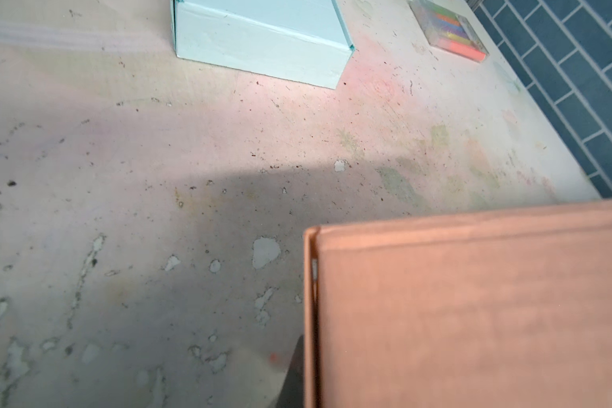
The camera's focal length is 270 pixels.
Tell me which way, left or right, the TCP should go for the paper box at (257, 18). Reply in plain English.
To grasp the paper box at (257, 18), the jaws have to slide left.

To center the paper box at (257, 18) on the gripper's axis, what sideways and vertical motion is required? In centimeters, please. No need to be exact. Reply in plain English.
To center the paper box at (257, 18) on the tool axis, the gripper moves 4 centimetres left and 11 centimetres up.

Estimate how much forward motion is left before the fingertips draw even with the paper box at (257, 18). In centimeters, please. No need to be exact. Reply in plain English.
Only counting the approach direction, the paper box at (257, 18) is forward of the fingertip plane by 19 centimetres.

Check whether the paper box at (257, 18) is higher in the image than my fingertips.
Yes.

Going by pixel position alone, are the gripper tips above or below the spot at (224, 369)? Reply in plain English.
The gripper tips appear above the spot at (224, 369) in the photo.

